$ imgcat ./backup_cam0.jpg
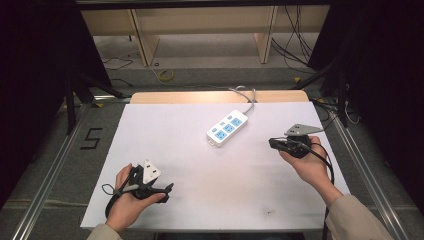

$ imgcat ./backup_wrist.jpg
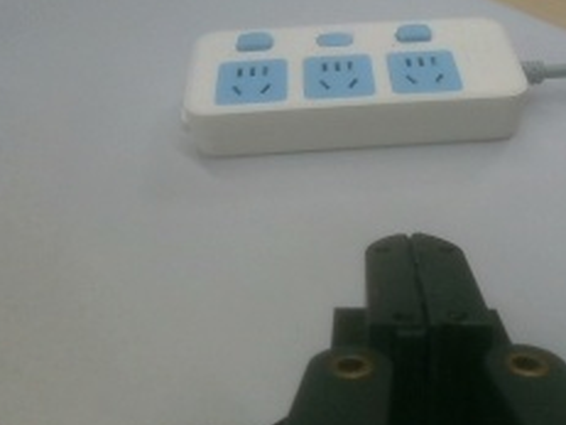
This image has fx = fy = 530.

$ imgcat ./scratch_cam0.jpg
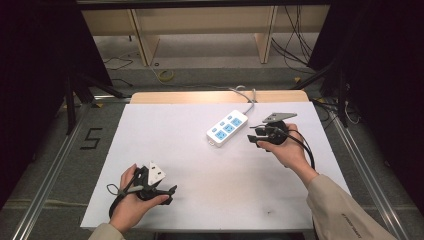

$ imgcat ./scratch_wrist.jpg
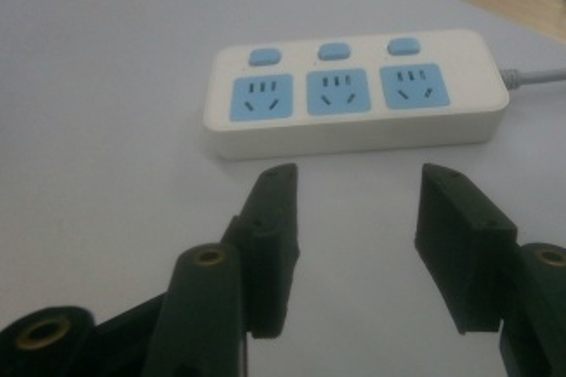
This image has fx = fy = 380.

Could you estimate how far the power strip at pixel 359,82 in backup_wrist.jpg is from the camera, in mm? 257 millimetres
